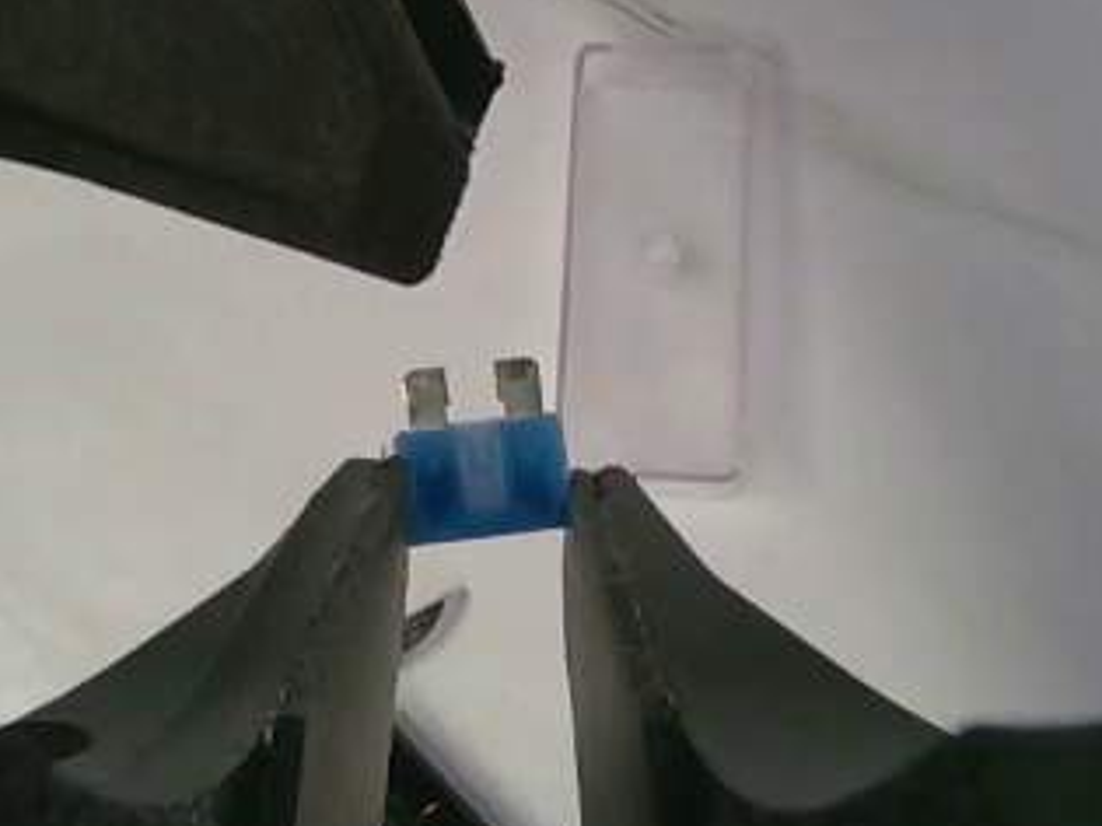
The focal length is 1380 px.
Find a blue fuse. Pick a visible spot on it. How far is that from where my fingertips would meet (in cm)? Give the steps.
Where the fingertips would meet: pixel (457, 494), depth ~ 14.9 cm
Blue fuse: pixel (488, 477), depth ~ 14.9 cm
Forward = object depth - fingertip depth = 14.9 - 14.9 = 0.0 cm
Right of the fingertips ~ 0.3 cm
Down from the fingertips ~ -0.2 cm
Straight-line distance = sqrt(forward**2 + right**2 + down**2) = sqrt(0.0**2 + 0.3**2 + (-0.2)**2) = 0.4 cm
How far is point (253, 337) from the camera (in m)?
0.306
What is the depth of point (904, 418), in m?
0.288
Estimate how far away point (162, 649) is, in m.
0.092
